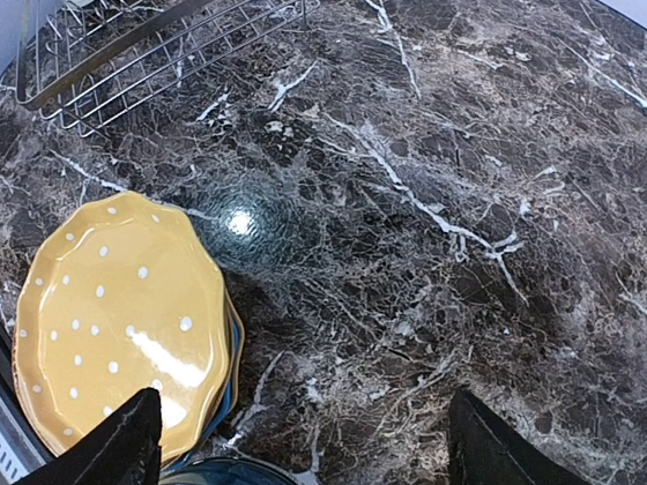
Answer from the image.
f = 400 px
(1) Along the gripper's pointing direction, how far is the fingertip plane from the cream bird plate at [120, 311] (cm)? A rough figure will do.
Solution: ~13 centimetres.
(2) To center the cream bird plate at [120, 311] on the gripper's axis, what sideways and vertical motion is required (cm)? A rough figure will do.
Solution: Left: 13 centimetres and down: 8 centimetres.
